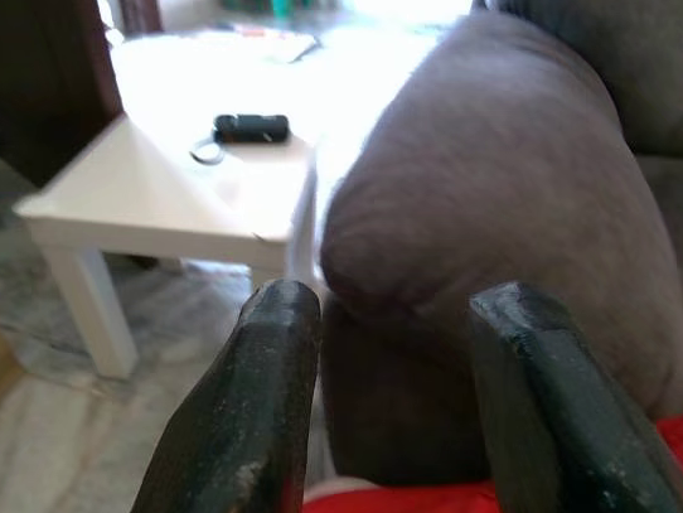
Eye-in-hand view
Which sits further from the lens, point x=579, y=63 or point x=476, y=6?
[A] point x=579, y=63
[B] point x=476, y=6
[B]
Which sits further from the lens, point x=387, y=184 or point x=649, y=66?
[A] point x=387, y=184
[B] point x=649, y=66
[B]
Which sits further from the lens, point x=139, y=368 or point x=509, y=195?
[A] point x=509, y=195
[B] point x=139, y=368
[B]
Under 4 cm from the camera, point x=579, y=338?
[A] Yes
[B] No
[B]
